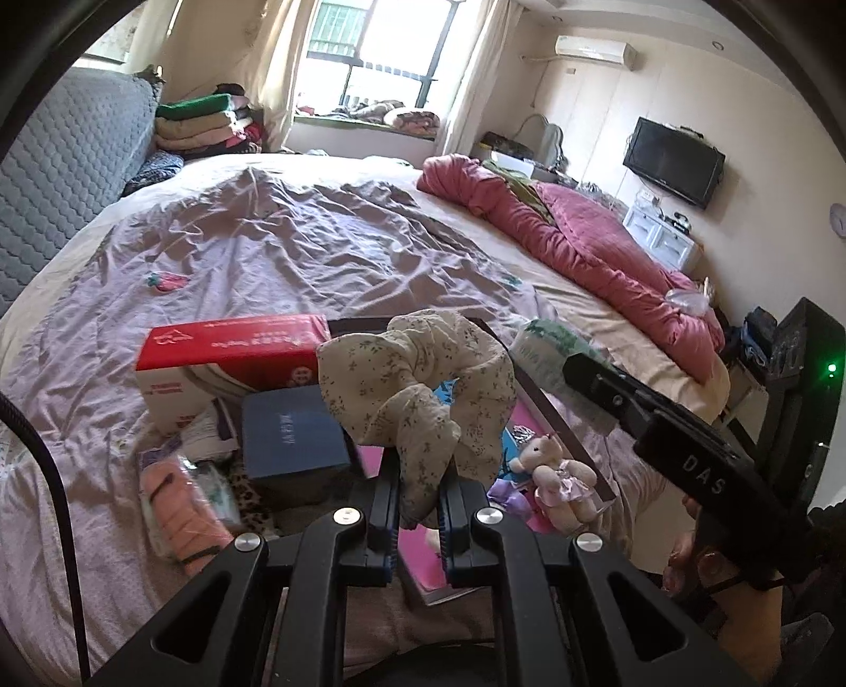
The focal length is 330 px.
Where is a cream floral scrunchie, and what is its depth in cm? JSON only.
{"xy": [417, 385], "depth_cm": 10.5}
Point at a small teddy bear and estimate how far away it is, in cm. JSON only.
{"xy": [555, 475], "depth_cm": 26.0}
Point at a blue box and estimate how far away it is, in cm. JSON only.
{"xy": [296, 438], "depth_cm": 21.5}
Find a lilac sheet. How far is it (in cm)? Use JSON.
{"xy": [291, 243], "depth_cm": 53.7}
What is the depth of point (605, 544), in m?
0.063
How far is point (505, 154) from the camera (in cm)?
265.8
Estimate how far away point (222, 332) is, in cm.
24.0
